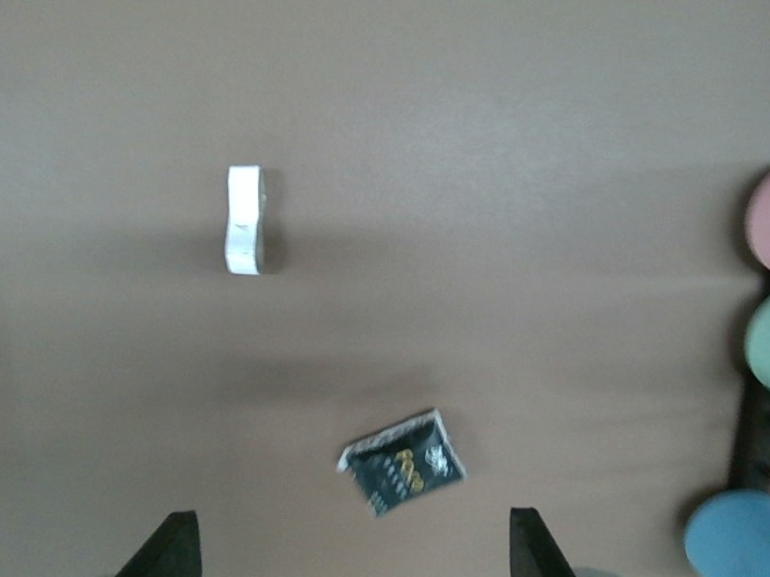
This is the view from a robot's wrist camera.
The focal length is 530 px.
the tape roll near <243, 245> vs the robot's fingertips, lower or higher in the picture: Higher.
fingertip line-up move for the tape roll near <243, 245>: Left by 9 cm / up by 9 cm.
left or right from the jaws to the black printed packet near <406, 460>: Right.
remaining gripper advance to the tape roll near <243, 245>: 20 cm.
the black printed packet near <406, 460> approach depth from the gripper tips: 20 cm.
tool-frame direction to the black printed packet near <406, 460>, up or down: Down.
